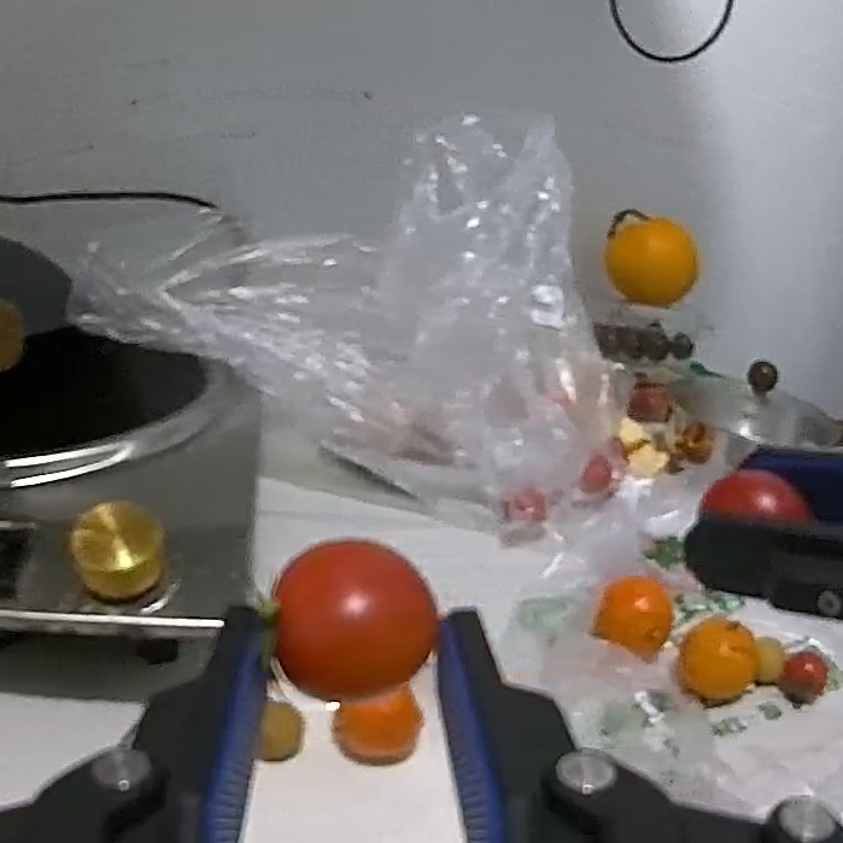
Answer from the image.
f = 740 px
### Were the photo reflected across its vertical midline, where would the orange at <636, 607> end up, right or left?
Left

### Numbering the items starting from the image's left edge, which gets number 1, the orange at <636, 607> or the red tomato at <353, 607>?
The red tomato

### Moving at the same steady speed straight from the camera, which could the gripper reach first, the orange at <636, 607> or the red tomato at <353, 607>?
The red tomato

